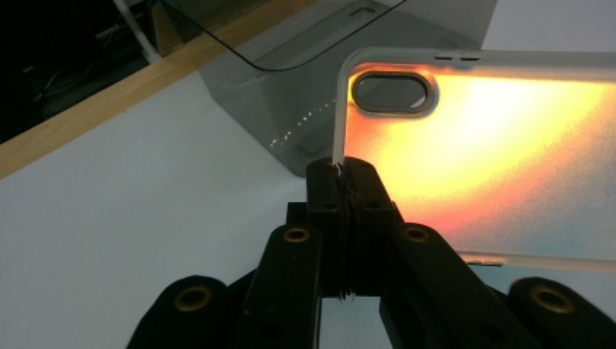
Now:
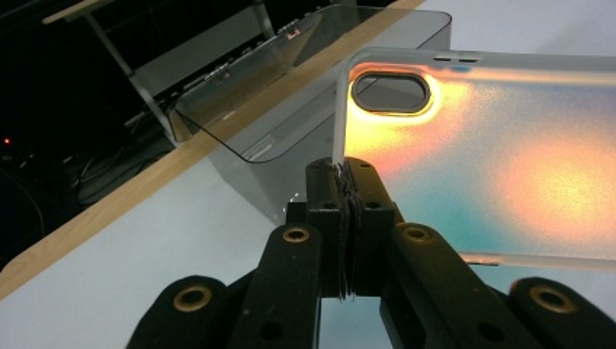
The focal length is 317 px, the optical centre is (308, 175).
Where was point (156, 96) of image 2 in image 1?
[133, 6]
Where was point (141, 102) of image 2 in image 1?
[116, 12]
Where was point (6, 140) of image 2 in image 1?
out of view
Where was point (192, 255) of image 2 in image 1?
[173, 181]
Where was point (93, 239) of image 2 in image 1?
[55, 153]
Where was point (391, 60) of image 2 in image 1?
moved
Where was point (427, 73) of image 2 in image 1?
moved
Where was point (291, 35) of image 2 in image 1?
out of view
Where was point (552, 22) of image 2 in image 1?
out of view
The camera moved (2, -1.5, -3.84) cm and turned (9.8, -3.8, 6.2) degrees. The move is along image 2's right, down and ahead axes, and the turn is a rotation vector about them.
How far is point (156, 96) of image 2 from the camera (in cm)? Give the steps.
In image 1: (133, 6)
Lens distortion: small
Corrected for the turn = (133, 6) rotated by (-9.8, 3.8, -6.2) degrees = (157, 91)
Disparity in y = 91 - 96 = -5 px, too small to triangulate
Estimated depth ≈ 163.8 cm
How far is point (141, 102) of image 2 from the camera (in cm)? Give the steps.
In image 1: (116, 12)
Lens distortion: small
Corrected for the turn = (116, 12) rotated by (-9.8, 3.8, -6.2) degrees = (142, 98)
Disparity in y = 98 - 102 = -4 px, too small to triangulate
Estimated depth ≈ 160.1 cm
